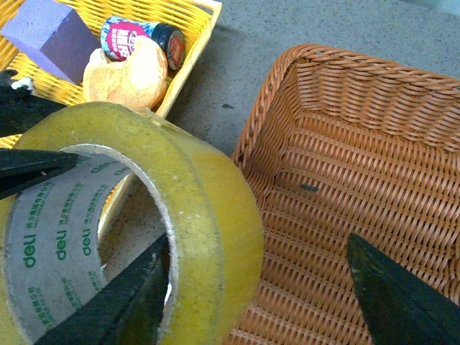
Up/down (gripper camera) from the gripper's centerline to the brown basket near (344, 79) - Up.
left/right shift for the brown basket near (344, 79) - Right by 98 millimeters.
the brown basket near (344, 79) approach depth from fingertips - 199 millimeters.
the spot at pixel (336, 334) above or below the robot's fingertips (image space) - Below.
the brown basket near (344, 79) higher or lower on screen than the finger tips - Higher.
